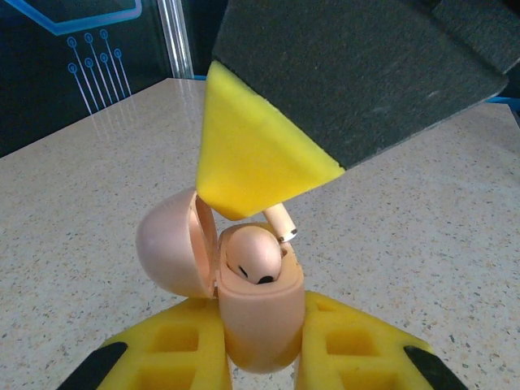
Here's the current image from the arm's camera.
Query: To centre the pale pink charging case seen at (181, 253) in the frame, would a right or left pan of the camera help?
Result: left
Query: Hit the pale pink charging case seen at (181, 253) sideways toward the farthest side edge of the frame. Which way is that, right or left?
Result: right
